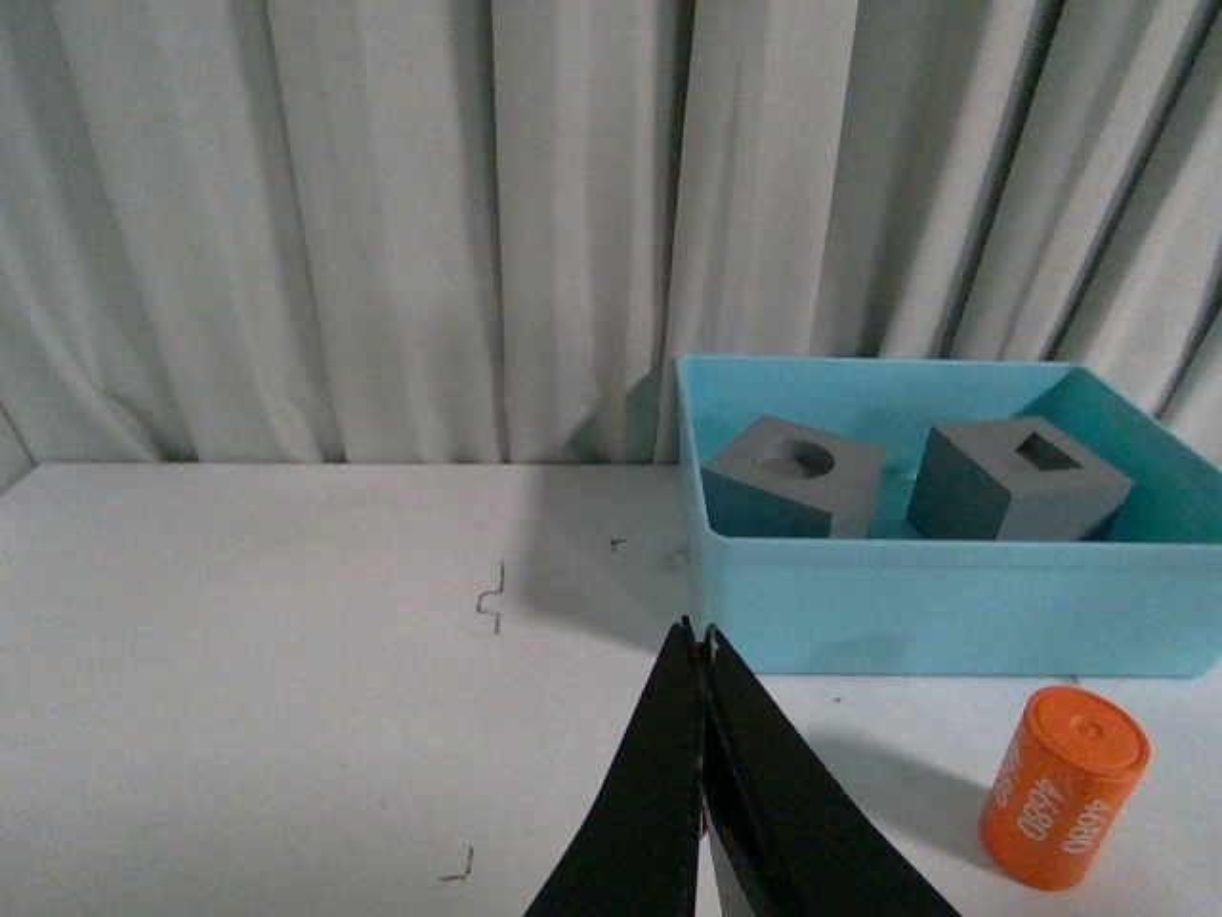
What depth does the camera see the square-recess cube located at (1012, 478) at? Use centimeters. 46.7
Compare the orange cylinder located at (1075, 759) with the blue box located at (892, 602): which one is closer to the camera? orange cylinder
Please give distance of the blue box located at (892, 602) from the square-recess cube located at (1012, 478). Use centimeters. 13.5
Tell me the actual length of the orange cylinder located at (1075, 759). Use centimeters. 8.9
